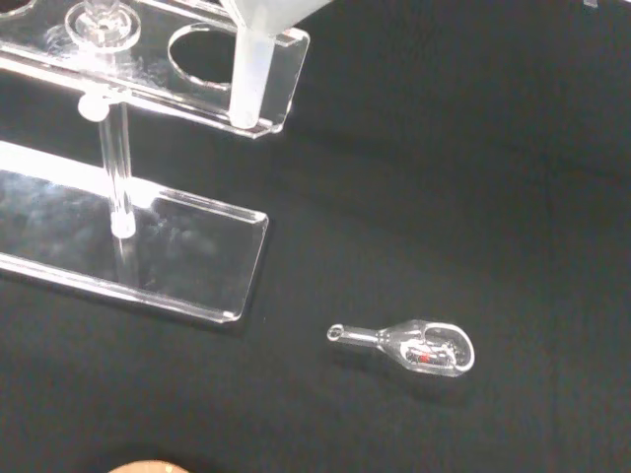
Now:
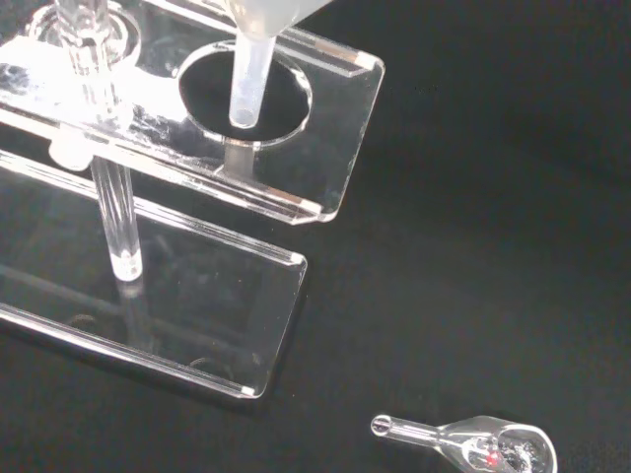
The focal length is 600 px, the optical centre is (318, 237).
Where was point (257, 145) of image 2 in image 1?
[226, 85]
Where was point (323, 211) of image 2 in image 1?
[274, 124]
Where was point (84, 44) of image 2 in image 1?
[101, 27]
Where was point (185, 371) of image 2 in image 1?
[176, 304]
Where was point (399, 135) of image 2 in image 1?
[336, 122]
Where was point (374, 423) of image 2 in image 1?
[329, 332]
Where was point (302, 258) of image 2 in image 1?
[264, 216]
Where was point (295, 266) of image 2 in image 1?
[259, 223]
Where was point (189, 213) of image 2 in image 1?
[170, 186]
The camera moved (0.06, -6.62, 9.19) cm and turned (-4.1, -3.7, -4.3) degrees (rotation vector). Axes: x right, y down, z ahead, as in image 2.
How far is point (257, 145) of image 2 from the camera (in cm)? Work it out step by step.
Match in image 1: (226, 85)
Lens distortion: small
Without the rotation = (226, 85) rotated by (4.1, 3.7, 4.3) degrees = (277, 35)
Disparity in y = 35 - 145 = -110 px
Pixels from centre = 35 - 237 = -202 px
Depth = (focal length * move down - pixels from centre * move ahead) / disparity = (600 * (-6.62) - (-202) * 9.19) / (-110) = (-3972 - (-1856.38)) / (-110) = -2115.62 / (-110) = 19.2 cm
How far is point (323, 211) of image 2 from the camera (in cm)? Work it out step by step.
Match in image 1: (274, 124)
Lens distortion: small
Without the rotation = (274, 124) rotated by (4.1, 3.7, 4.3) degrees = (323, 78)
Disparity in y = 78 - 211 = -133 px
Pixels from centre = 78 - 237 = -159 px
Depth = (focal length * move down - pixels from centre * move ahead) / disparity = (600 * (-6.62) - (-159) * 9.19) / (-133) = (-3972 - (-1461.21)) / (-133) = -2510.79 / (-133) = 18.9 cm
